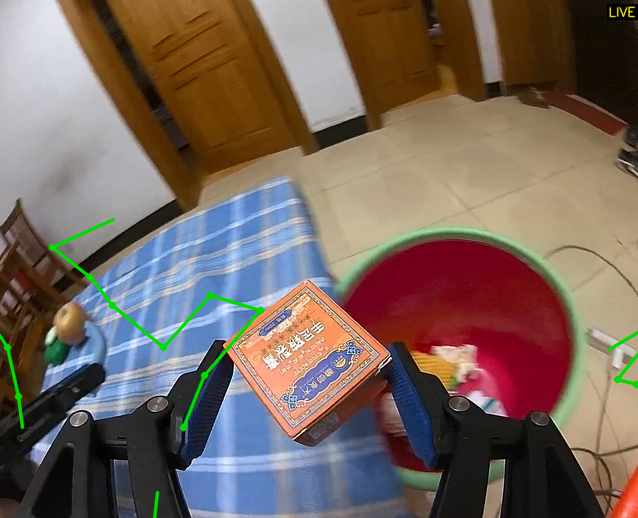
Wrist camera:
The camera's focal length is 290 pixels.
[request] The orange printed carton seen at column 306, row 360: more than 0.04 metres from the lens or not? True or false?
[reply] true
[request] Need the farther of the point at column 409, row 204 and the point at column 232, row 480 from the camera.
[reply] the point at column 409, row 204
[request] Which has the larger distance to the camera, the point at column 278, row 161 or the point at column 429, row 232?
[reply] the point at column 278, row 161
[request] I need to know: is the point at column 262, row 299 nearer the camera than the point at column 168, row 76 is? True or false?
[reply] true
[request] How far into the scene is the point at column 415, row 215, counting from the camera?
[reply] 1.102 metres
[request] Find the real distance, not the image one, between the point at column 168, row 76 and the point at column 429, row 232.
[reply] 2.109 metres
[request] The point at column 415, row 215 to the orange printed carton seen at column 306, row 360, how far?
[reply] 1.096 metres
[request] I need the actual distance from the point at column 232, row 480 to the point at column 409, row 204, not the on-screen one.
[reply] 1.152 metres
